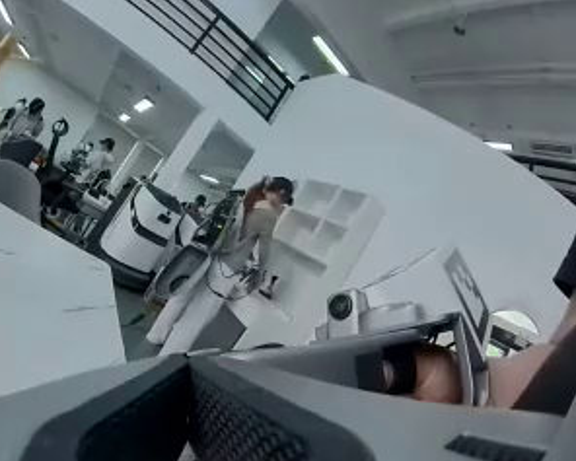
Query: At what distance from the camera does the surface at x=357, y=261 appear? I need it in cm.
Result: 240.5 cm.
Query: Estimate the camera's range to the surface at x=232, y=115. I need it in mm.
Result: 3894 mm.
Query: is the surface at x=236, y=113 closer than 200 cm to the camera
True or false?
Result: False.
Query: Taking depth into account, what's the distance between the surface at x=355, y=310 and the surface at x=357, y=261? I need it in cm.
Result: 227.7 cm.
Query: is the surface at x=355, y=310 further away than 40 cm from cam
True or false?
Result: False.
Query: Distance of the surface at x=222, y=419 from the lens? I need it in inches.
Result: 3.3 in.
